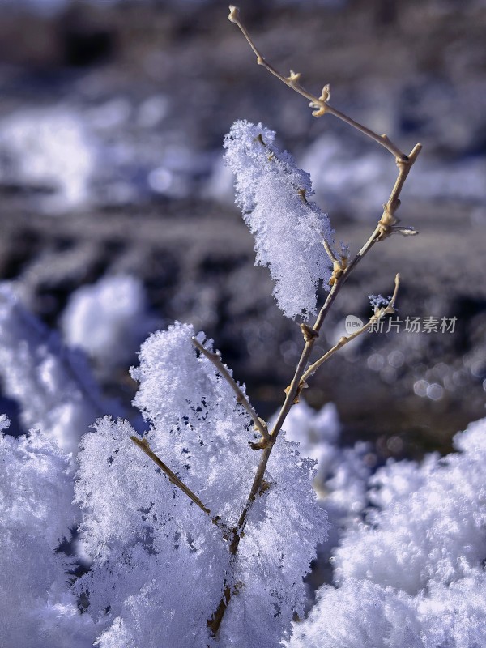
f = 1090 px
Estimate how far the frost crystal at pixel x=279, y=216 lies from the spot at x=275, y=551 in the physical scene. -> It's about 0.072 m.
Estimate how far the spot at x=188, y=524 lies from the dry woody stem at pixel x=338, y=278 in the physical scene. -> It's about 0.065 m.
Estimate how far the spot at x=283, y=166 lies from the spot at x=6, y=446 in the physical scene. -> It's about 0.089 m.
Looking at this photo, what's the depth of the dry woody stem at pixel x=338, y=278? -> It's roughly 0.228 m from the lens.
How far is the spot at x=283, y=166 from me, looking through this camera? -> It's about 0.231 m away.
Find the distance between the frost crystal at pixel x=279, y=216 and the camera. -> 0.230 m from the camera.
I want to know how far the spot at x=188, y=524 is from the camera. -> Maybe 0.242 m.
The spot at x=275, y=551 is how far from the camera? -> 0.236 m, roughly.
